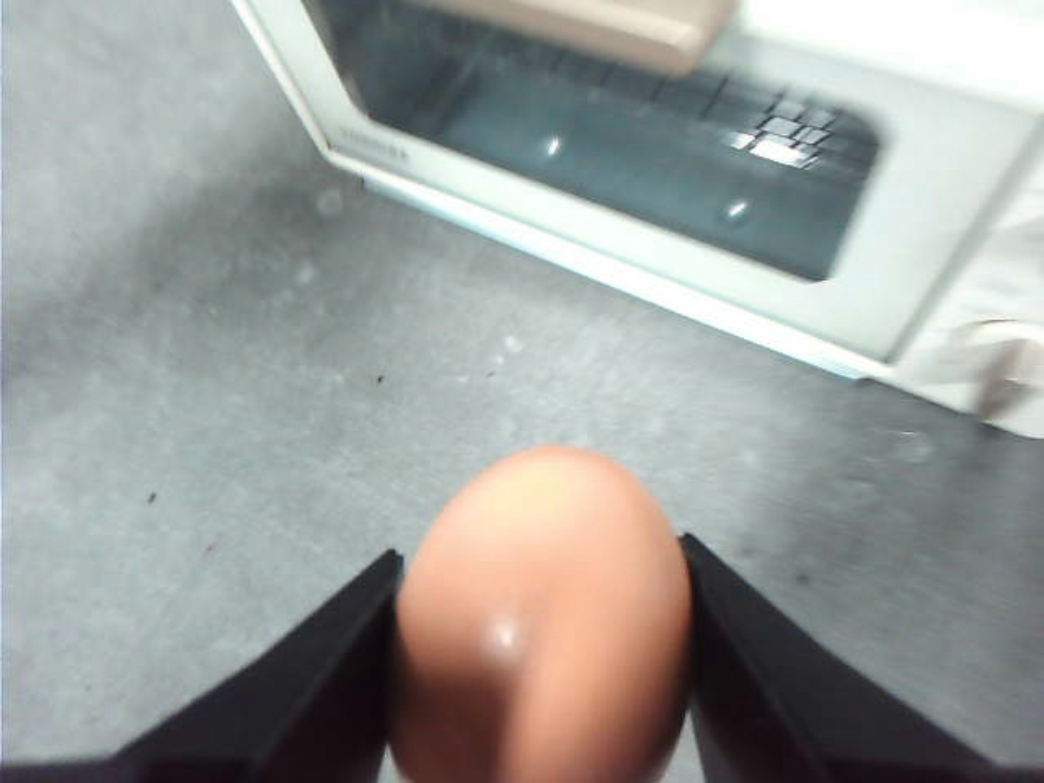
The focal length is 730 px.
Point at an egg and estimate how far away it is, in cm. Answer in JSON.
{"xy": [545, 602], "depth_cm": 8.4}
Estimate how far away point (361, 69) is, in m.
0.345
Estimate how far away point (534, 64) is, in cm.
40.5
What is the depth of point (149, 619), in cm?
33.0
